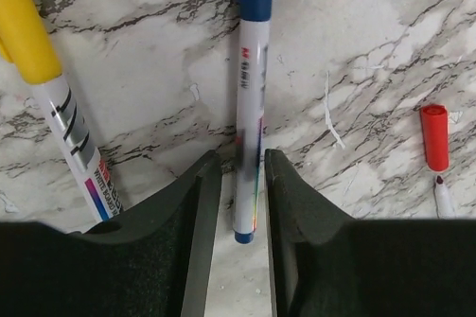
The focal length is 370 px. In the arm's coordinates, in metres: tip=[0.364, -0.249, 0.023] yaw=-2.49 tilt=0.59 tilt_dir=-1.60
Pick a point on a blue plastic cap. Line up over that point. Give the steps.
Blue plastic cap: at (244, 238)
Where the gripper would land: (242, 157)
Gap right in the image ≈ -0.001 m
Gap up in the image ≈ -0.041 m
Image right, in the arm's axes = (cos(yaw), sin(yaw)) = (cos(-2.49), sin(-2.49)) = (-0.795, -0.606)
Image up, in the arm's axes = (-sin(yaw), cos(yaw)) = (0.606, -0.795)
Move = gap right * image right + gap up * image up = -0.001 * (-0.795, -0.606) + (-0.041) * (0.606, -0.795) = (-0.024, 0.033) m
New position = tip + move = (0.364, -0.249) + (-0.024, 0.033) = (0.340, -0.216) m
Distance to move = sqrt((-0.024)^2 + 0.033^2) = 0.041 m
Lined up before moving (within 0.02 m)? 0.041 >= 0.02, so no
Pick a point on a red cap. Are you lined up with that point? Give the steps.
Red cap: at (433, 114)
Where the gripper would land: (242, 157)
Gap right in the image ≈ 0.100 m
Gap up in the image ≈ 0.002 m
Image right, in the arm's axes = (cos(yaw), sin(yaw)) = (cos(-2.49), sin(-2.49)) = (-0.795, -0.606)
Image up, in the arm's axes = (-sin(yaw), cos(yaw)) = (0.606, -0.795)
Move = gap right * image right + gap up * image up = 0.100 * (-0.795, -0.606) + 0.002 * (0.606, -0.795) = (-0.078, -0.062) m
New position = tip + move = (0.364, -0.249) + (-0.078, -0.062) = (0.286, -0.311) m
Distance to move = sqrt((-0.078)^2 + (-0.062)^2) = 0.100 m
Lined up (within 0.02 m)? 0.100 >= 0.02, so no
